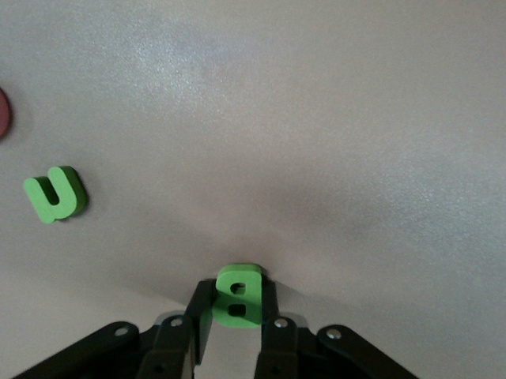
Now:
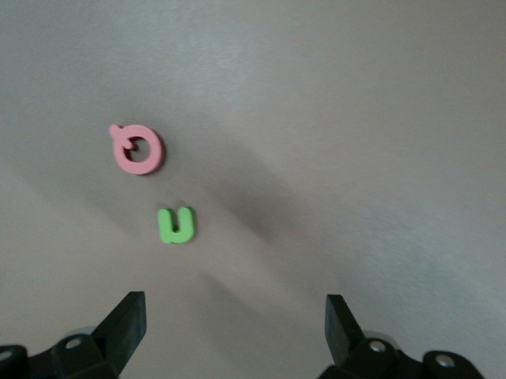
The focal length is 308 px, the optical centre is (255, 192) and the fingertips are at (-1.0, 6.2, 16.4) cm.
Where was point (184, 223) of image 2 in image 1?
[61, 189]
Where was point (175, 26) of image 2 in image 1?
out of view
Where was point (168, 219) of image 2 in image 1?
[42, 191]
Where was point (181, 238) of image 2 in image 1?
[64, 210]
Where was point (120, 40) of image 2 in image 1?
out of view
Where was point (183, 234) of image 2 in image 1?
[65, 205]
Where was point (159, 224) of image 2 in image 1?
[31, 200]
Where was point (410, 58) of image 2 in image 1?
out of view
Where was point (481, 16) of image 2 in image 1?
out of view
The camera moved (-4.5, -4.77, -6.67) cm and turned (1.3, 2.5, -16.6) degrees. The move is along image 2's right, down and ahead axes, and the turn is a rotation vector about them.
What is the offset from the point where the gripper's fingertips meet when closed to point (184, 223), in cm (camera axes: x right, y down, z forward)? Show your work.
Same point in image 1: (61, 189)
Lens distortion: small
Corrected for the turn = (61, 189) rotated by (-1.3, -2.5, 16.6) degrees = (51, 137)
Parallax in x = 51 − 184 = -133 px
Pixels from centre = 51 − 255 = -204 px
Depth = (focal length × move right − pixels from centre × move ahead) / parallax = (308 × (-4.5) − (-204) × (-6.67)) / (-133) = (-1386 − 1360.68) / (-133) = -2746.68 / (-133) = 20.7 cm
Right of the camera = (x − centre x) × depth / focal length = (184 − 255) × 20.7 / 308 = -4.8 cm
Down from the camera = (y − centre y) × depth / focal length = (223 − 192) × 20.7 / 308 = 2.1 cm
Offset = (right, down, depth) − fingertips = (-4.8, 2.1, 20.7) − (-1.0, 6.2, 16.4) = (-3.8, -4.1, 4.3) cm
Between the fingers? no
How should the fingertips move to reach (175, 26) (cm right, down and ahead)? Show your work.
Same point in image 1: out of view, so can't triangulate
Estimated depth ≈ 19.7 cm
Right of the camera ≈ -5.2 cm
Down from the camera ≈ -10.8 cm
Offset = (right, down, depth) − fingertips = (-5.2, -10.8, 19.7) − (-1.0, 6.2, 16.4) = (-4.2, -17.0, 3.3) cm
Between the fingers? no
